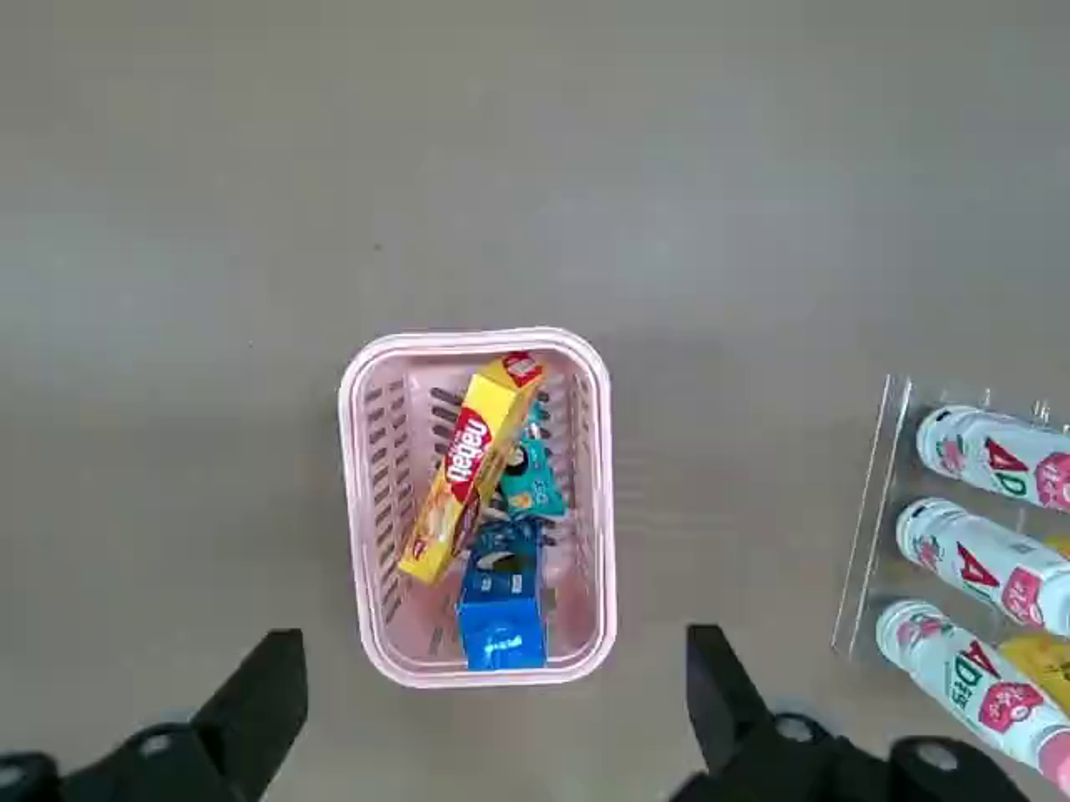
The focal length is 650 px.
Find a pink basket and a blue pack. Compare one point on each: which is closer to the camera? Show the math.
Pink basket: pixel (403, 385), depth ≈ 60.9 cm
Blue pack: pixel (499, 605), depth ≈ 47.1 cm
Compare the depths: 47.1 < 60.9
Closer to the camera: blue pack
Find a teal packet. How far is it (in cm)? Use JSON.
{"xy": [529, 488], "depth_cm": 60.2}
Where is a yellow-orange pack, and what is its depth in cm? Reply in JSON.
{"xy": [499, 396], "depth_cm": 49.6}
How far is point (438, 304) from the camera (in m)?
0.618
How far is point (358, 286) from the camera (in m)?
0.616
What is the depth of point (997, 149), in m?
0.597
